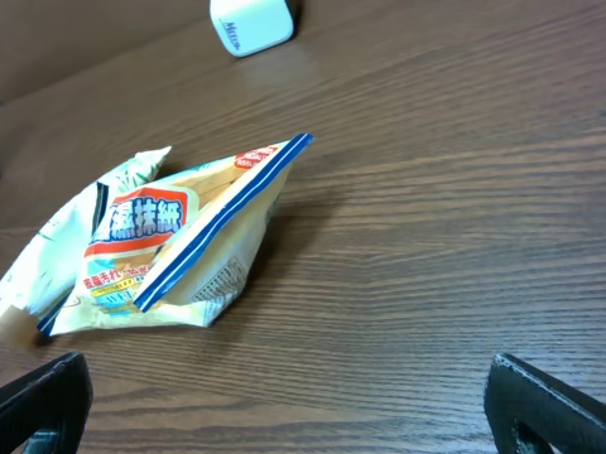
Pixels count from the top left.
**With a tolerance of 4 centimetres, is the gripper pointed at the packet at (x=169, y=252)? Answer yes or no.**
No.

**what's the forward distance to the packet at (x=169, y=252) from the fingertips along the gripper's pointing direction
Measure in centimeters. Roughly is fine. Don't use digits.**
Twelve centimetres.

